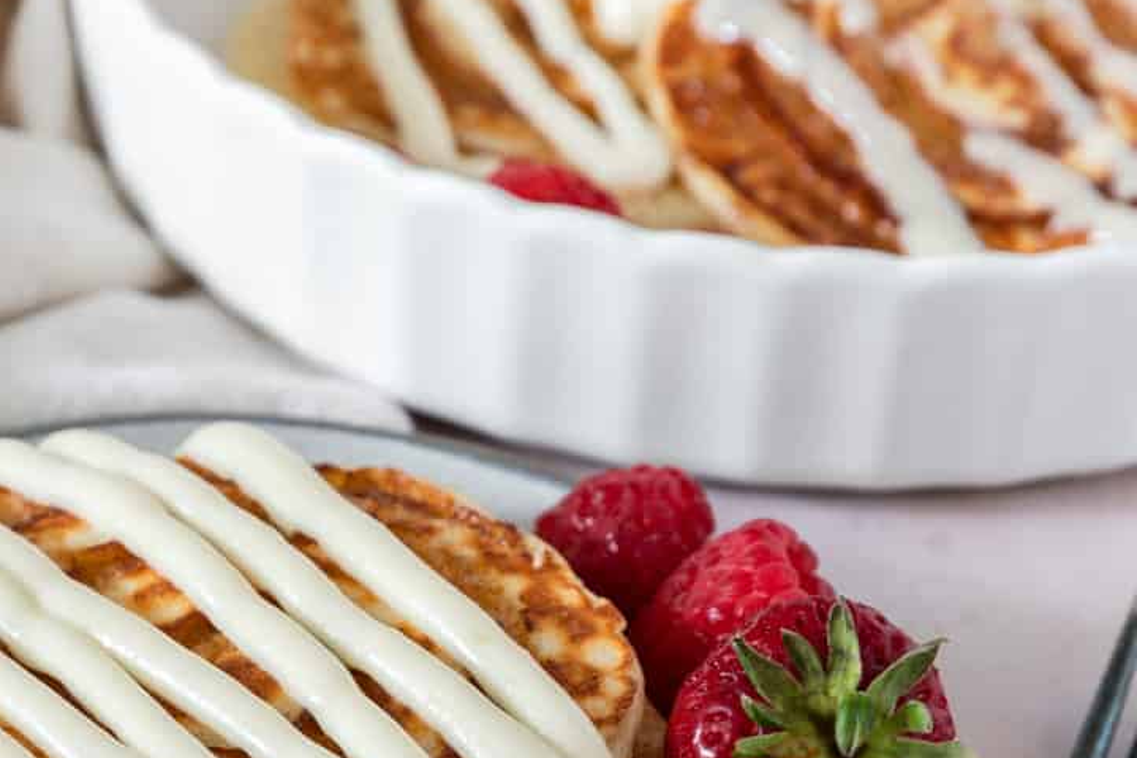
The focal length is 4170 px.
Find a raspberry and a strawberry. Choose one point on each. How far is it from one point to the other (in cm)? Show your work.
Raspberry: pixel (720, 598), depth ≈ 55.7 cm
Strawberry: pixel (816, 746), depth ≈ 52.5 cm
Offset in the image plane ≈ 2.2 cm
Depth offset = 55.7 - 52.5 = 3.2 cm
Distance = sqrt(offset in the image plane^2 + depth offset^2) = sqrt(2.2^2 + 3.2^2) = 3.9 cm
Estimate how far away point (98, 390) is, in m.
0.647
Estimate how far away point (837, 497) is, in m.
0.649
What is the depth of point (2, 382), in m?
0.652
